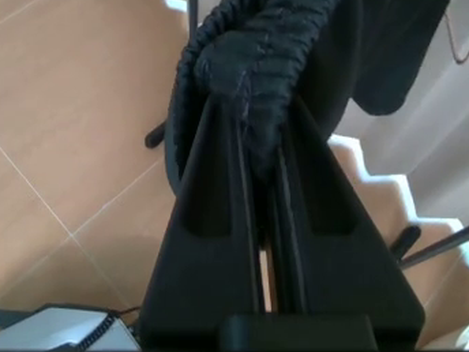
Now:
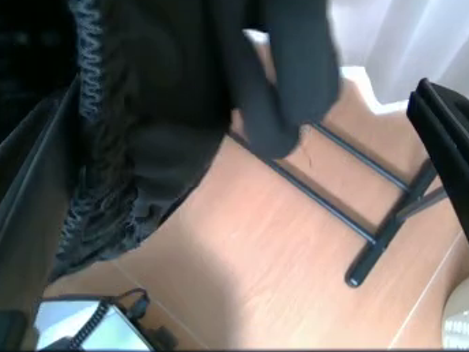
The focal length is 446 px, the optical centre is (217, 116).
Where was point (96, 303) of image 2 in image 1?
[103, 315]
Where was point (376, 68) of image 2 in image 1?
[373, 139]
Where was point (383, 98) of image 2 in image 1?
[373, 170]
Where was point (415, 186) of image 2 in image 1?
[394, 249]
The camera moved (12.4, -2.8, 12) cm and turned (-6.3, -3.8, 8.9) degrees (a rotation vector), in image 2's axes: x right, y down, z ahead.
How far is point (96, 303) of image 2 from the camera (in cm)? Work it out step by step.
In image 1: (103, 315)
Lens distortion: small
Corrected for the turn = (103, 315) rotated by (6.3, 3.8, -8.9) degrees = (165, 269)
Shift in x = 165 - 96 = 69 px
Pixels from centre = 165 - 217 = -52 px
Depth = (focal length * move right - pixels from centre * move ahead) / shift = (446 * 12.4 - (-52) * 12) / 69 = (5530.4 - (-624)) / 69 = 6154.4 / 69 = 89.2 cm
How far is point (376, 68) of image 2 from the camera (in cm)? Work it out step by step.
In image 1: (373, 139)
Lens distortion: small
Corrected for the turn = (373, 139) rotated by (6.3, 3.8, -8.9) degrees = (405, 63)
Shift in x = 405 - 376 = 29 px
Pixels from centre = 405 - 217 = 188 px
Depth = (focal length * move right - pixels from centre * move ahead) / shift = (446 * 12.4 - 188 * 12) / 29 = (5530.4 - 2256) / 29 = 3274.4 / 29 = 112.9 cm
